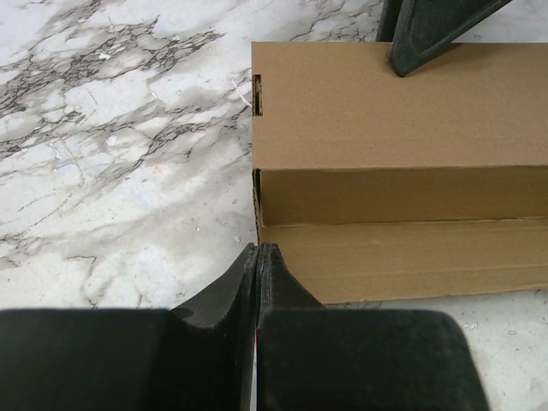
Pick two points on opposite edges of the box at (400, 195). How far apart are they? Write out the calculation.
Physical size ≈ 11.5 cm
Edges: (400, 78), (400, 297)
Apparent size = 297 − 78 = 219 px
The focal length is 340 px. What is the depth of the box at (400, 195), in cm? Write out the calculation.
Depth = focal length × physical size ÷ apparent size = 340 × 11.5 ÷ 219 = 17.9 cm
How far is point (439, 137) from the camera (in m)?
0.160
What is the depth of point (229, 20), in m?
0.271
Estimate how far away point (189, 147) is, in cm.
21.8
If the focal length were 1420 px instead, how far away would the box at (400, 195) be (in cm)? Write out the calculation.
Depth = focal length × physical size ÷ apparent size = 1420 × 11.5 ÷ 219 = 74.6 cm
